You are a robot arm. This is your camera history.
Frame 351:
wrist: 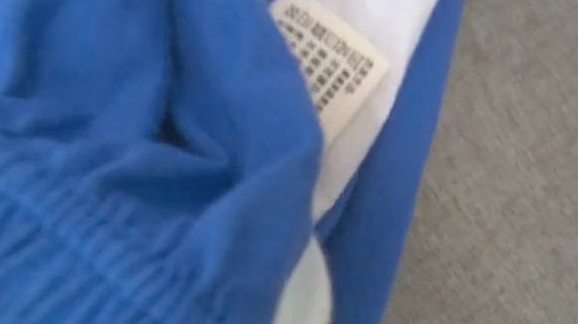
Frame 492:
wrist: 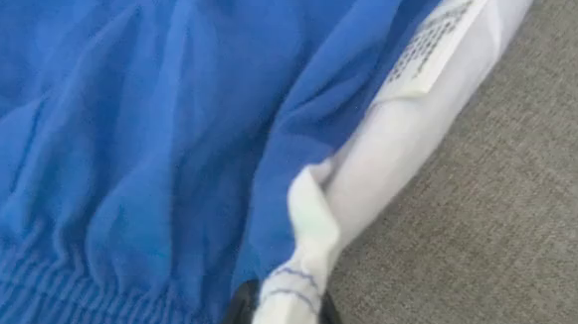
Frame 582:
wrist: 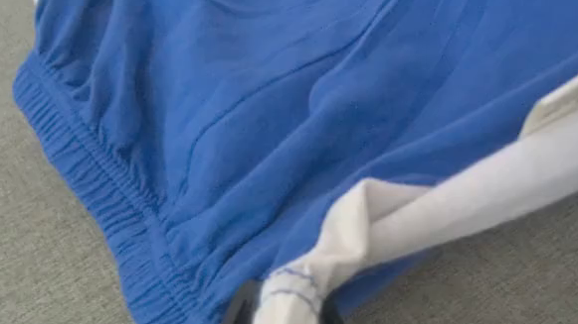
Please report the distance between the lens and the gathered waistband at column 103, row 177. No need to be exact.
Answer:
174mm, roughly.
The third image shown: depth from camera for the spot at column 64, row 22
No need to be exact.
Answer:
It's about 201mm away.
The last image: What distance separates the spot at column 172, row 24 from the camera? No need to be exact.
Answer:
The depth is 199mm.
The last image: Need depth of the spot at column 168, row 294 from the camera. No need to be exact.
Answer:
Looks like 146mm.
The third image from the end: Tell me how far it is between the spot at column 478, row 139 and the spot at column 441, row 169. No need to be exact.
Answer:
I get 15mm.
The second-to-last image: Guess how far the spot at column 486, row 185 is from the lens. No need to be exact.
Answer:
Around 138mm.
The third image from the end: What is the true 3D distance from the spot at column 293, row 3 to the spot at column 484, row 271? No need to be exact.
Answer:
91mm
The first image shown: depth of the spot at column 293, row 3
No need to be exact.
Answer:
The depth is 135mm.
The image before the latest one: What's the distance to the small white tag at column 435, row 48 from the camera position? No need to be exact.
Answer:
Roughly 124mm.
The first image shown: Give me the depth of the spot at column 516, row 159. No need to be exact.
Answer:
144mm or so.
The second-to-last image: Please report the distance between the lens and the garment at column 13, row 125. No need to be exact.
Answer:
I'd estimate 119mm.
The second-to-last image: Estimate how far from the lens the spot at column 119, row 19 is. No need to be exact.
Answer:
Somewhere near 125mm.
